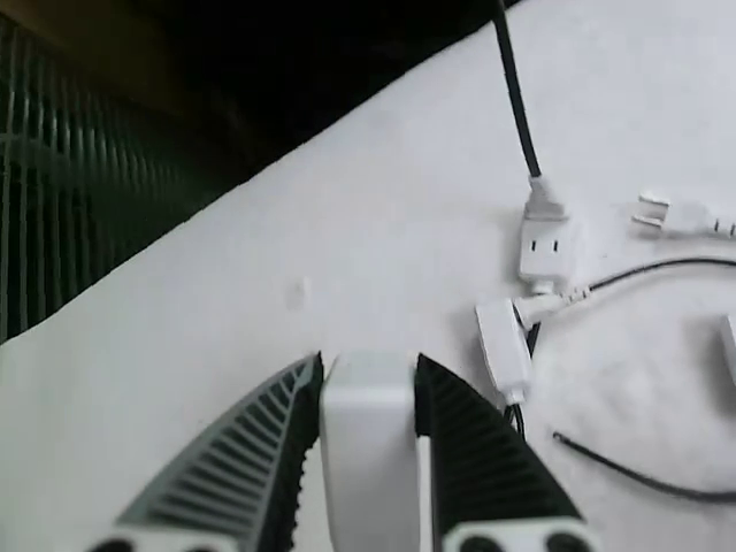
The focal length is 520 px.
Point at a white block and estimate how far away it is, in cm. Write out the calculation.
Pixel: (368, 450)
Edges: (322, 452), (416, 450)
Size in pixels = sqrt((416 - 322)**2 + (452 - 450)**2) = 94 px
Real size ~ 2.1 cm
Distance from the camera = focal length * real size / size in pixels = 520 * 2.1 / 94 = 11.6 cm
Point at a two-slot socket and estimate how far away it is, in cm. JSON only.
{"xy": [542, 248], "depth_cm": 28.6}
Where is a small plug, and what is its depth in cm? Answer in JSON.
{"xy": [657, 214], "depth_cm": 27.7}
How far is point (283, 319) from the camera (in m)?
0.373
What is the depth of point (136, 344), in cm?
43.2
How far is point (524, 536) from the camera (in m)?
0.072
